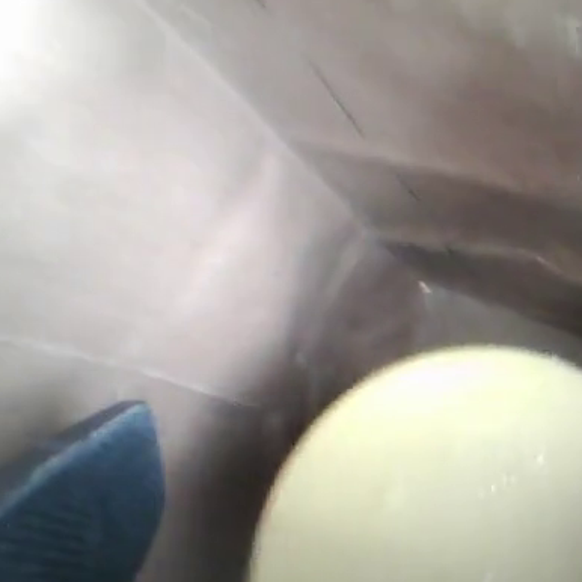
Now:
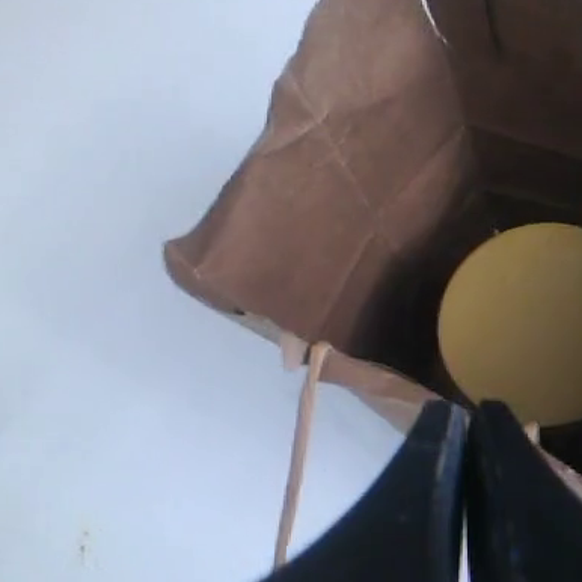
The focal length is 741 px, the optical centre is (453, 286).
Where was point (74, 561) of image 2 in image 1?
out of view
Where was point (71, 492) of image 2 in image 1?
out of view
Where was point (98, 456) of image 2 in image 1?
out of view
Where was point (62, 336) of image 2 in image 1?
out of view
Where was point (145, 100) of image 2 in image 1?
out of view
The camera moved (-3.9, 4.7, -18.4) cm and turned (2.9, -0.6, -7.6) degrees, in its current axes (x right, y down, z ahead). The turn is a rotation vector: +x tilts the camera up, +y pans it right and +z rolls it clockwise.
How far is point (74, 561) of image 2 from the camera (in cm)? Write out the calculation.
Match in image 1: out of view, so can't triangulate
Depth by eye ≈ 48.9 cm
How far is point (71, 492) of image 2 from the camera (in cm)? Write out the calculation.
Match in image 1: out of view, so can't triangulate
Depth by eye ≈ 50.7 cm
